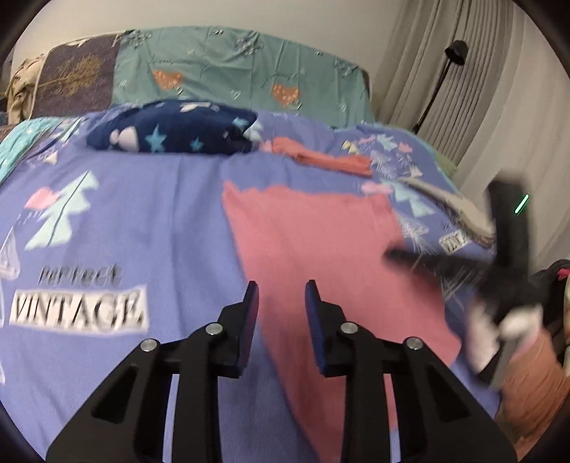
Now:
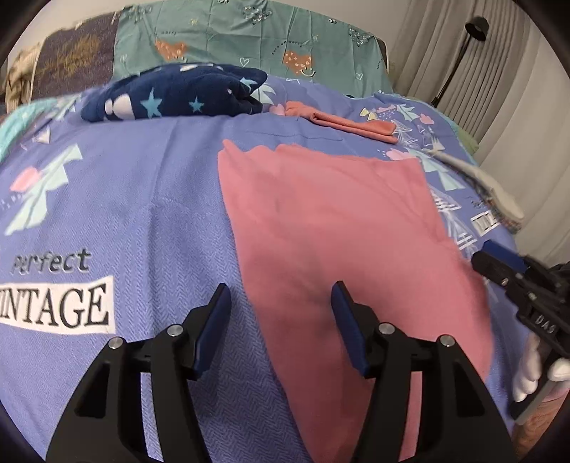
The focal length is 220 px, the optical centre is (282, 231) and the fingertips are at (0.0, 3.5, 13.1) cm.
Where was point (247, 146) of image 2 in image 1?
[243, 186]
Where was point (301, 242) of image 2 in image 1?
[291, 265]
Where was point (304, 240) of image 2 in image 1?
[294, 263]
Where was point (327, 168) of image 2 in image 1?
[307, 205]
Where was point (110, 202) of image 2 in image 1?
[133, 228]
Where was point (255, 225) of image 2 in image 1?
[255, 252]
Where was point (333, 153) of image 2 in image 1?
[312, 192]
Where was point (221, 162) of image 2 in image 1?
[224, 201]
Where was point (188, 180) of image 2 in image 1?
[199, 214]
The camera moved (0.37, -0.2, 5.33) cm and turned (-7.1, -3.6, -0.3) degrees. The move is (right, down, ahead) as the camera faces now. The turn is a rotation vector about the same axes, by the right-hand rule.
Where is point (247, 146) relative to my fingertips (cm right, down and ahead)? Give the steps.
Same point in image 1: (243, 186)
Lens distortion: too large to triangulate
Depth by eye ≈ 22.8 cm
Right of the camera ≈ -3.8 cm
Down from the camera ≈ -9.4 cm
Offset = (right, down, depth) - fingertips = (-3.8, -9.4, 22.8) - (0.0, 3.5, 13.1) = (-3.8, -12.9, 9.7) cm
Would closing now pinch that exact spot? no
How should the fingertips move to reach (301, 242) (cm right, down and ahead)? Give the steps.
Same point in image 1: (291, 265)
Lens distortion: small
Corrected for the turn = (291, 265) rotated by (7.1, 3.6, 0.3) degrees = (305, 238)
Disparity in x = 305 - 301 = 4 px, too small to triangulate
Depth by eye ≈ 13.8 cm
Right of the camera = (x - centre x) · depth / focal length = (301 - 282) · 13.8 / 220 = 1.2 cm
Down from the camera = (y - centre y) · depth / focal length = (242 - 231) · 13.8 / 220 = 0.7 cm
Offset = (right, down, depth) - fingertips = (1.2, 0.7, 13.8) - (0.0, 3.5, 13.1) = (1.2, -2.8, 0.7) cm
Would closing now pinch that exact spot? no
